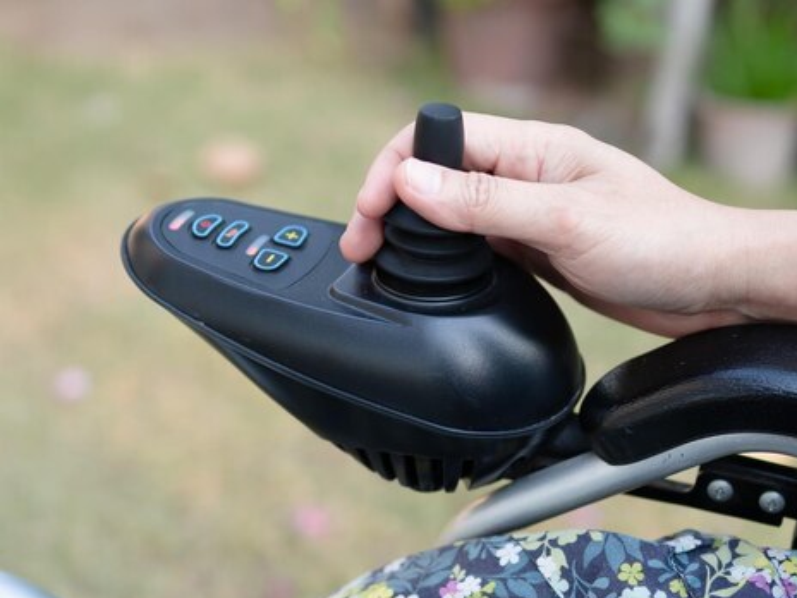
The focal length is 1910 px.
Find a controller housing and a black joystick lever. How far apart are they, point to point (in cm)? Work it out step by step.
Controller housing: at (366, 342), depth ≈ 62.2 cm
Black joystick lever: at (430, 244), depth ≈ 62.6 cm
Offset across the image ≈ 3.8 cm
Depth offset = 62.6 - 62.2 = 0.4 cm
Distance = √(offset across the image² + depth offset²) = √(3.8² + 0.4²) = 3.8 cm
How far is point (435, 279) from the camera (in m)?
0.625
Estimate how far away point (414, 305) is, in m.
0.625
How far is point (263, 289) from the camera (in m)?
0.637
